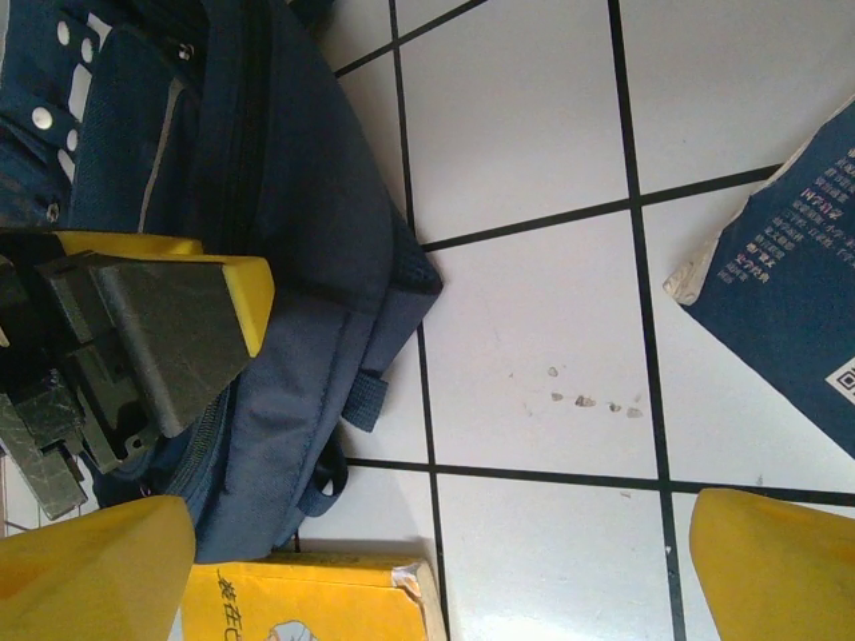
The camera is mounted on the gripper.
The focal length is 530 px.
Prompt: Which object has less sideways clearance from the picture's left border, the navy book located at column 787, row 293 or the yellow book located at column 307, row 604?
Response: The yellow book

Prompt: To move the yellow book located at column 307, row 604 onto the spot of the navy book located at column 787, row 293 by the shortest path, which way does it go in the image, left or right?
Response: Right

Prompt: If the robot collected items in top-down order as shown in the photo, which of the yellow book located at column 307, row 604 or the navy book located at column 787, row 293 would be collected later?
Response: The yellow book

